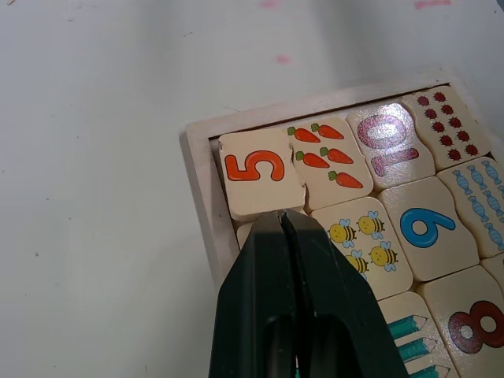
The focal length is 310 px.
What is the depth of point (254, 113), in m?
0.132
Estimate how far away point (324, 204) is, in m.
0.115
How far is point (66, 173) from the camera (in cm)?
11.9
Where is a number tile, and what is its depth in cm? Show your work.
Pixel: (439, 248)
Endpoints: (409, 182), (450, 272)
Size in pixels = √((450 - 409)² + (272 - 182)²) = 99 px
Actual size ≈ 3.5 cm
Depth = focal length · actual size / size in pixels = 310 · 3.5 / 99 = 11.0 cm
